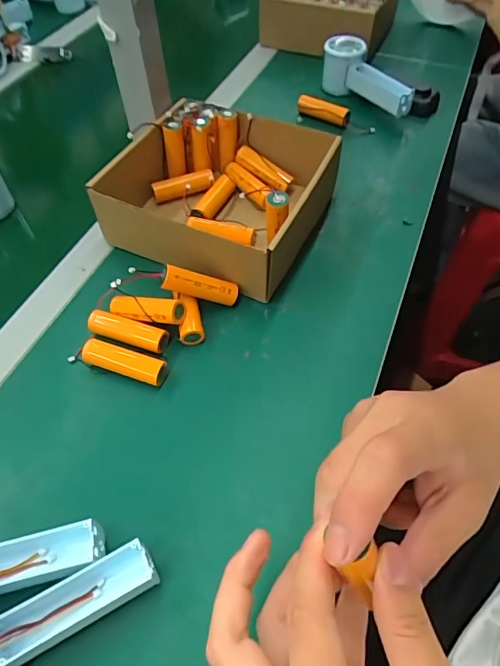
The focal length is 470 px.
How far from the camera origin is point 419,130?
2.048 ft

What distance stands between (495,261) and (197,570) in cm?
76.6

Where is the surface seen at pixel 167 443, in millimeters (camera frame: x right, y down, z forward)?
(-65, 88, 368)

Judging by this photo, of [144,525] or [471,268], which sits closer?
[144,525]

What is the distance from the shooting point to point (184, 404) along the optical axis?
1.264 ft

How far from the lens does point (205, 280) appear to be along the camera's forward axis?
42.1 centimetres

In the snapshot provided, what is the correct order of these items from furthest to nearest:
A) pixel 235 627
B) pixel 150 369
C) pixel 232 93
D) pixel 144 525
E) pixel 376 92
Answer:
pixel 232 93 > pixel 376 92 > pixel 150 369 > pixel 144 525 > pixel 235 627

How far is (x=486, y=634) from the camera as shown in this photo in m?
0.351

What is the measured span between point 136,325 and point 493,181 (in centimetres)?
68.9

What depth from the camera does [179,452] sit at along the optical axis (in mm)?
363

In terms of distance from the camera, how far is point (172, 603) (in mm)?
304

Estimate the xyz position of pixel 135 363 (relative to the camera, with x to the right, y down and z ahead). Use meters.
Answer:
(-0.097, 0.026, 0.394)

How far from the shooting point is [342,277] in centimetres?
46.0

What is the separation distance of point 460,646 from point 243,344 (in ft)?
0.941

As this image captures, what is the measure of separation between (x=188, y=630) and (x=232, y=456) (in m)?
0.116

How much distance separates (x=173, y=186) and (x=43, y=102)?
84.3 centimetres

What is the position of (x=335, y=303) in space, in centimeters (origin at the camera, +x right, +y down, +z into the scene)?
(8.1, -2.8, 44.4)

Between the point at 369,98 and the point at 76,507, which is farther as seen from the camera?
the point at 369,98

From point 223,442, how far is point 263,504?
5.6cm

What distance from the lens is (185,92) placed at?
1509 millimetres

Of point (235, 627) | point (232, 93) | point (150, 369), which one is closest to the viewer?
point (235, 627)

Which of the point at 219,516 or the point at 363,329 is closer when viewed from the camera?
the point at 219,516

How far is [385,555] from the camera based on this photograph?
8.15 inches
